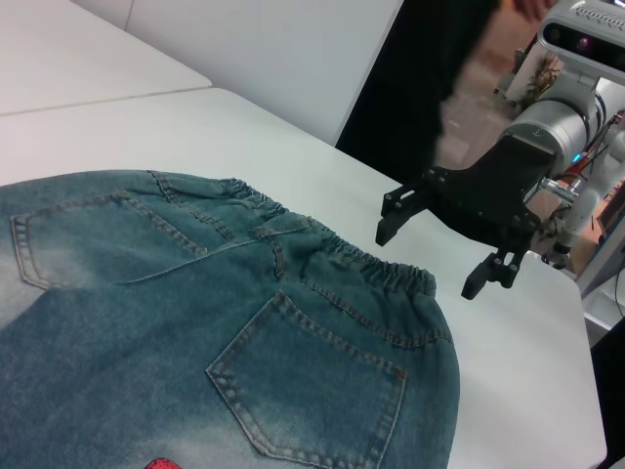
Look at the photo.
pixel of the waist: column 371, row 263
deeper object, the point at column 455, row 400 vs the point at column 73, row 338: The point at column 455, row 400
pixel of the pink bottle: Not in this picture
